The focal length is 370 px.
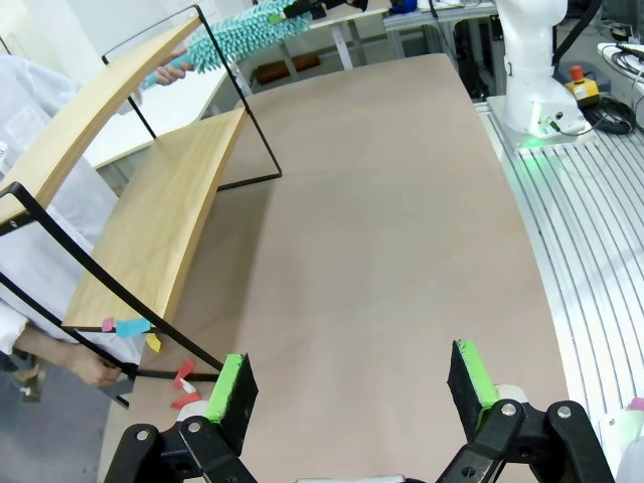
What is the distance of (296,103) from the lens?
0.88 meters

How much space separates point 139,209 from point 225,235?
184mm

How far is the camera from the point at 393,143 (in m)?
0.66

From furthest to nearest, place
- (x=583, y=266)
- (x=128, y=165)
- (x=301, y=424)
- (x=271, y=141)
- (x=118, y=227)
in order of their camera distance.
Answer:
(x=128, y=165) > (x=271, y=141) > (x=583, y=266) > (x=118, y=227) > (x=301, y=424)

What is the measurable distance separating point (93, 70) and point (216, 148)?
5.296ft

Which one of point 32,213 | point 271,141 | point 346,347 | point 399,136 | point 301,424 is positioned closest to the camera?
point 32,213

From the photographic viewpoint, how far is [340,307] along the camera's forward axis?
0.48 m

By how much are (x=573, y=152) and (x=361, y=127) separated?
51.0 centimetres

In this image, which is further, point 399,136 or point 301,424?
point 399,136

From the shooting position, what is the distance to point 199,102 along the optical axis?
1.12 m

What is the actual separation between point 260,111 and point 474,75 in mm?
1707

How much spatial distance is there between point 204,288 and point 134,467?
52.1 cm

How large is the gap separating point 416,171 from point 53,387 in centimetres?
225.5

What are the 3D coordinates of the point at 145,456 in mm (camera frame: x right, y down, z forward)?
(-49, 57, 80)

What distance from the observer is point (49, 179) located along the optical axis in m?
0.22

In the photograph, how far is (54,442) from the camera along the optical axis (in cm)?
138.4

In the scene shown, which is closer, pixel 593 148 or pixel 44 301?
pixel 44 301

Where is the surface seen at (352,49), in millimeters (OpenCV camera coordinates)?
(240, -1758, 2923)

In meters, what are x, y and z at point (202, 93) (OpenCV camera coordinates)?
(-0.437, -0.549, 1.170)

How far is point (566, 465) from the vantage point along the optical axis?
0.214 feet

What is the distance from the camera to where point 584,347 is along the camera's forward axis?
1.498 feet

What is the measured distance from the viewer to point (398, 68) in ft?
2.79

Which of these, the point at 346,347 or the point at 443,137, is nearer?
the point at 346,347
